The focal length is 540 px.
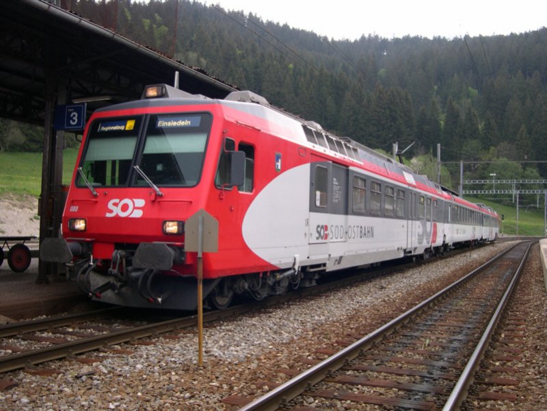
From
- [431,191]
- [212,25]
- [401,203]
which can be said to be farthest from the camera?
[212,25]

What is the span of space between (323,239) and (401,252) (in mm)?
6918

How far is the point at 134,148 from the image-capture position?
799 centimetres

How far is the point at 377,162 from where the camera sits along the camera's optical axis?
15016 millimetres

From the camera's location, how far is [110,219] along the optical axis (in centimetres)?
779

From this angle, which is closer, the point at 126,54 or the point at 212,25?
the point at 126,54

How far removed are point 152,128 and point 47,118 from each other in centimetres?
415

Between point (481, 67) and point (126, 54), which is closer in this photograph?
point (126, 54)

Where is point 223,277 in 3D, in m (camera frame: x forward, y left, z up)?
(8.41, 0.77, -1.12)

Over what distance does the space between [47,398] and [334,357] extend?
304cm

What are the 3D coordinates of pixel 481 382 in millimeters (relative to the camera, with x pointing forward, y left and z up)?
(5691, -2193, -1862)

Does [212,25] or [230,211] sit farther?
[212,25]

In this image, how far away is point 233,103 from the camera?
318 inches

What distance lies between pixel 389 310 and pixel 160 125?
5.47 m

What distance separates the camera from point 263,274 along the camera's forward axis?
9.18 metres

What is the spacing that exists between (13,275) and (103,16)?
240 inches

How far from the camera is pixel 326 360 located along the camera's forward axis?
606cm

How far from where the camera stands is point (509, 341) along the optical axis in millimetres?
7828

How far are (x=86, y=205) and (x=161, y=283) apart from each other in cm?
167

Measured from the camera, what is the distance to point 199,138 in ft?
25.2

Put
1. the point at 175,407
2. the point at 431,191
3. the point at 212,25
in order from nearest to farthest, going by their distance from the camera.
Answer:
the point at 175,407, the point at 431,191, the point at 212,25

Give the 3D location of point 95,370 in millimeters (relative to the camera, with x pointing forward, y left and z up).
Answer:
(5629, 1856, -1713)

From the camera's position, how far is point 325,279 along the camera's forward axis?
14.8m
